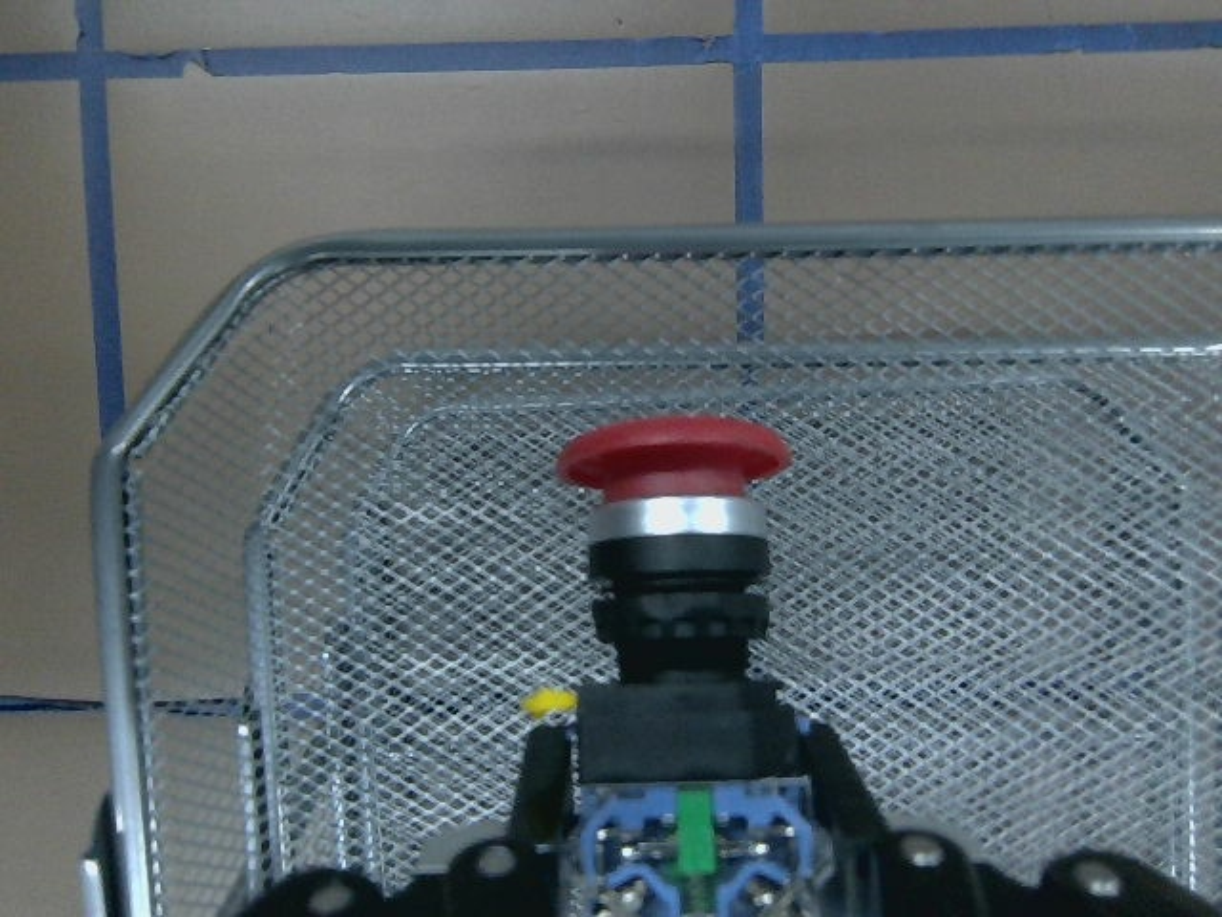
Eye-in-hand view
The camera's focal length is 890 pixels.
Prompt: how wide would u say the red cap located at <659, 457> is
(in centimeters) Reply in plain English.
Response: From the image, the width of the red cap located at <659, 457> is estimated at 1.4 cm.

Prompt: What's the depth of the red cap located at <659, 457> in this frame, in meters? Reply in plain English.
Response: From the lens, the red cap located at <659, 457> is about 0.163 m away.

